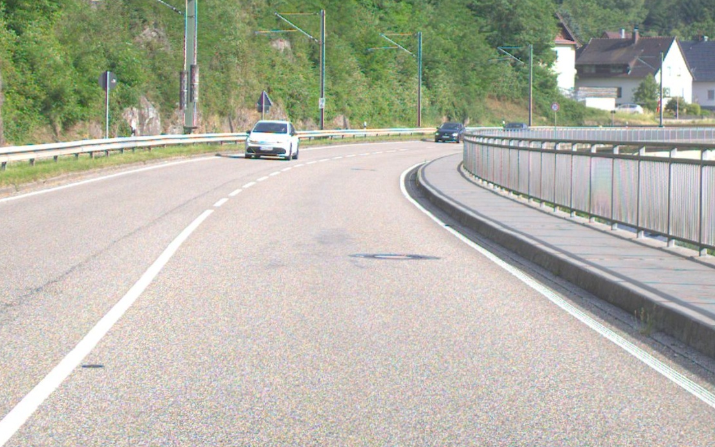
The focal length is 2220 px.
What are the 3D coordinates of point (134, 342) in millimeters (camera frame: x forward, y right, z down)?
(15249, -1530, 810)

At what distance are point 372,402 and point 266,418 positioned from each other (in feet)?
3.20

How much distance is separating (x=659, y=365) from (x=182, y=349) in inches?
124

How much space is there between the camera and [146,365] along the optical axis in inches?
545

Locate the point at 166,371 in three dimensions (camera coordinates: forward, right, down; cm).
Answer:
(1349, -116, 89)

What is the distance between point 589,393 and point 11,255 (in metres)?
12.5

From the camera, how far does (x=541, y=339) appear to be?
52.5ft

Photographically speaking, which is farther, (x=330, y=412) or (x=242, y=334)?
(x=242, y=334)

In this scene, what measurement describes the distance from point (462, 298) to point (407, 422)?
27.7 ft

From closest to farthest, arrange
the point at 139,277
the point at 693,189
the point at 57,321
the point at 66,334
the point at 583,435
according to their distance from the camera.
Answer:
the point at 583,435 → the point at 66,334 → the point at 57,321 → the point at 139,277 → the point at 693,189

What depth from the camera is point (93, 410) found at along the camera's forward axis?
11.6 meters

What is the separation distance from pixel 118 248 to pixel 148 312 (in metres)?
8.63

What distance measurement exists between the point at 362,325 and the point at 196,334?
1450 millimetres

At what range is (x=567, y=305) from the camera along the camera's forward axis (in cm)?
1918

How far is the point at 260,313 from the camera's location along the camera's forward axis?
17.7 metres

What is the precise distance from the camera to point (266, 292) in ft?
65.9

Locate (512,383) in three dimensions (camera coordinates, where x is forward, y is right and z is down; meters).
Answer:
(13.18, 0.92, 0.94)

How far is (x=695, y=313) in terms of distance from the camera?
16.5 metres

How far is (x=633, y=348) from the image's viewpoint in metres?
15.4

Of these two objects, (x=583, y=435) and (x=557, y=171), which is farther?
(x=557, y=171)

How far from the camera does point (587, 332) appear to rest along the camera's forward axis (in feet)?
54.4

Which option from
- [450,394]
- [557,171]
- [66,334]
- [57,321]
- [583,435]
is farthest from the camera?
[557,171]
